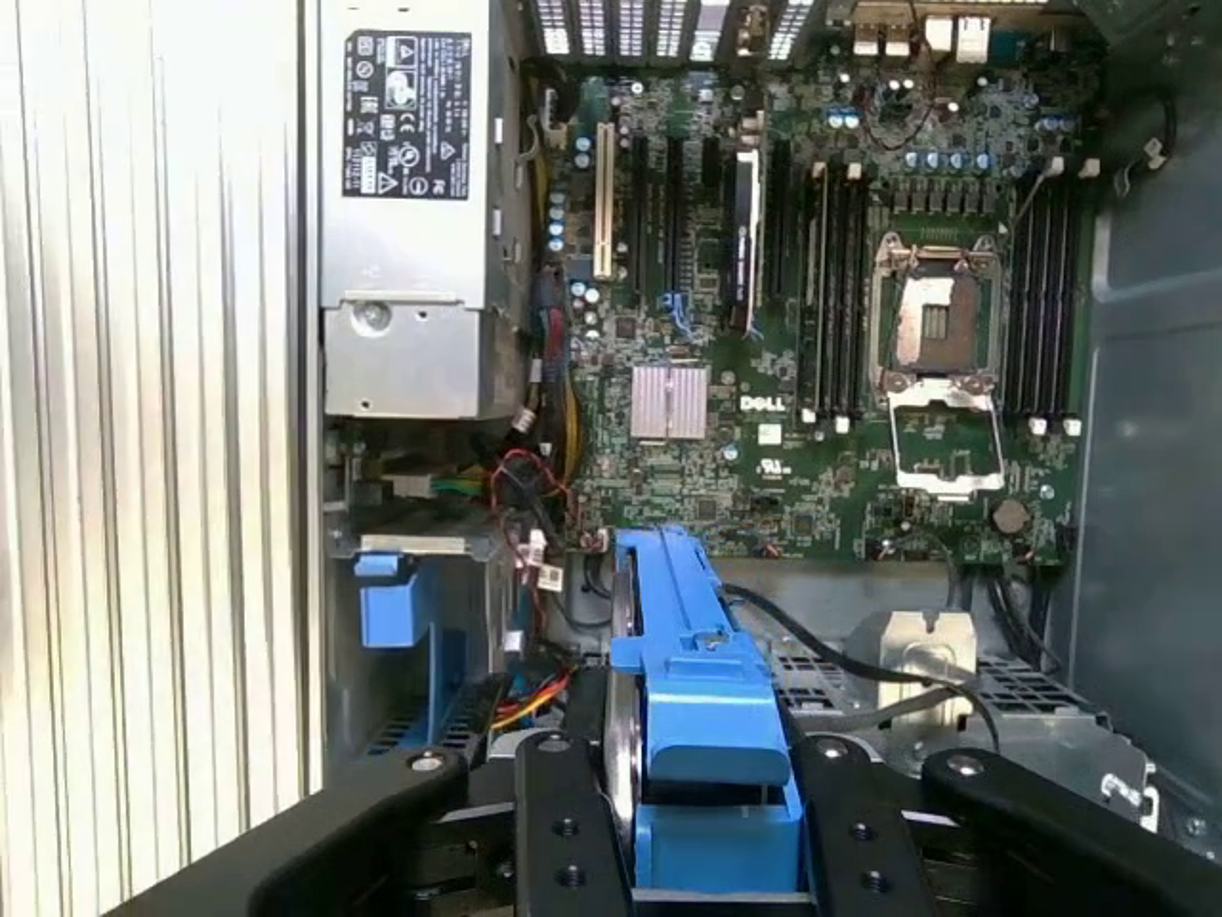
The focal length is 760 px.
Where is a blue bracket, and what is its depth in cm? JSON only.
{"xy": [401, 591], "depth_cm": 32.3}
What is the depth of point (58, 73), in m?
0.46
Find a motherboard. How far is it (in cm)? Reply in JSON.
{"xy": [825, 258], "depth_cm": 44.2}
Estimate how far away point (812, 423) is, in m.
0.45
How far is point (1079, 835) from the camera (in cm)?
8.7
